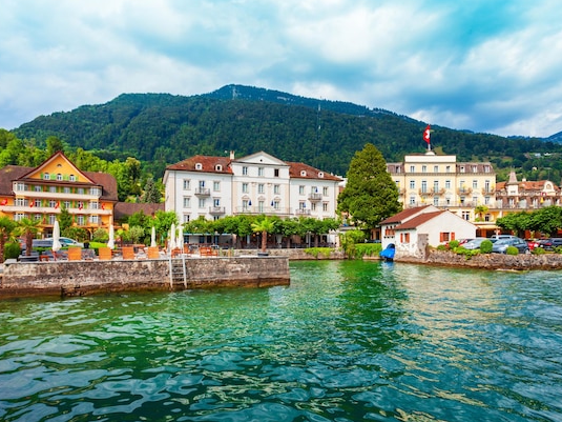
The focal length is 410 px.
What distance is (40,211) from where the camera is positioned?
5733cm

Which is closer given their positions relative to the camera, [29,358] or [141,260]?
[29,358]

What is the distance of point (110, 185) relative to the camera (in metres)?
66.5

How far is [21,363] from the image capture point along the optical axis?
1010cm

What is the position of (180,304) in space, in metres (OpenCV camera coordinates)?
(-4.66, 4.32, 18.53)

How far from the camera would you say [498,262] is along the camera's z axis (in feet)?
120

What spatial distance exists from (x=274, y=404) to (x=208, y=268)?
1631 cm

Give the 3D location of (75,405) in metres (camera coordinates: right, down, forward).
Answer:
(-4.02, 3.80, 7.75)

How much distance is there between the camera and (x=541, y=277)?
98.8ft

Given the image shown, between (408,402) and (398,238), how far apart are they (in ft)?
146

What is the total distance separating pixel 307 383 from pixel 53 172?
204 ft

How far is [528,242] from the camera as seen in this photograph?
46029mm

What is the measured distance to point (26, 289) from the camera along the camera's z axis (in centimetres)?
1935

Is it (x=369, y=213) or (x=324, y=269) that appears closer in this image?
(x=324, y=269)

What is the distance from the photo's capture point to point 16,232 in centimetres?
3027

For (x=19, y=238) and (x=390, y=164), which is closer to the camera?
(x=19, y=238)

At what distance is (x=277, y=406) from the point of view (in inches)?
312

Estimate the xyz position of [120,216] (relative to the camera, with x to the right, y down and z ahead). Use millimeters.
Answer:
(-27581, 910, 68370)

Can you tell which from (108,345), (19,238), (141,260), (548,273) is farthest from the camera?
(19,238)

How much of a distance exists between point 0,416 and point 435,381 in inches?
351

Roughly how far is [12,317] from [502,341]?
687 inches

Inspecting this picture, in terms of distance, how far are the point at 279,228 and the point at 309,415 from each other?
4869cm

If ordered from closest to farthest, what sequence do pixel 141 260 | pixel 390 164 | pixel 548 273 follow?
pixel 141 260
pixel 548 273
pixel 390 164
